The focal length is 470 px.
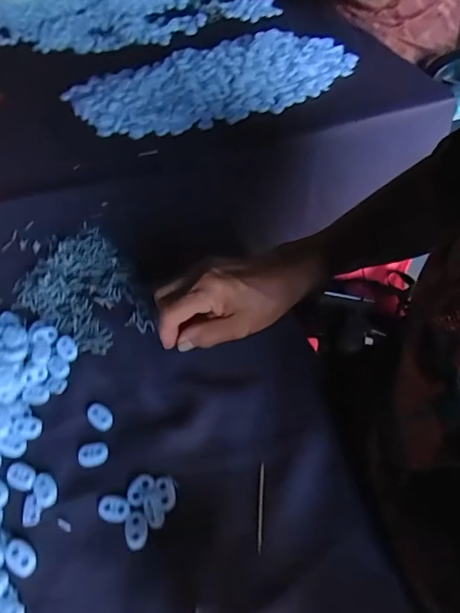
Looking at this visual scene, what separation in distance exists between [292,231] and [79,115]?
1.221 feet

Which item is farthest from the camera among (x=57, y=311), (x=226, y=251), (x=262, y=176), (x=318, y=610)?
(x=226, y=251)

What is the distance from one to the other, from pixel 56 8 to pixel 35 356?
0.84 metres

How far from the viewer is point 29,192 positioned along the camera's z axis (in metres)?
0.56

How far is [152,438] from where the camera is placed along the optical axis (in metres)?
0.37

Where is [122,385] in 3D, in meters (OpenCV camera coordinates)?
(-0.092, 0.067, 0.398)

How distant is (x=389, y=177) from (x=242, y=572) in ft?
1.99

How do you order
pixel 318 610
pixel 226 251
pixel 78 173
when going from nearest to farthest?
1. pixel 318 610
2. pixel 78 173
3. pixel 226 251

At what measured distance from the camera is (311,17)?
852 mm

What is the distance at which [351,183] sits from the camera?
0.72 m

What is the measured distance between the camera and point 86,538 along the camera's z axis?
0.32 metres

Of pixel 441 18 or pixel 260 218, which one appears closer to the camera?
pixel 260 218

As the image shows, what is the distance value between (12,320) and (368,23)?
81.2cm

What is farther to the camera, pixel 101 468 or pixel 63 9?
pixel 63 9

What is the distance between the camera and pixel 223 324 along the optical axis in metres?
0.37

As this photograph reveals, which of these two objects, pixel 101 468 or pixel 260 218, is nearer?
pixel 101 468

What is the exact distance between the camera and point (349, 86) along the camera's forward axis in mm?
729

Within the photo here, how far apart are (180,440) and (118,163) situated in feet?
1.28

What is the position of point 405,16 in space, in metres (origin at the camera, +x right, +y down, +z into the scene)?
(0.307, -0.508, 0.811)

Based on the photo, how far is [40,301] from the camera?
445mm

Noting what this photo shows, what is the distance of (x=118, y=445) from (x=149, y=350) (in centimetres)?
9.0

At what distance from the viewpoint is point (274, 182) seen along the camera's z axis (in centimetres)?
68.5

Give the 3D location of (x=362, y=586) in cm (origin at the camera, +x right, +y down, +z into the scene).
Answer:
(8.3, 17.7, 30.6)
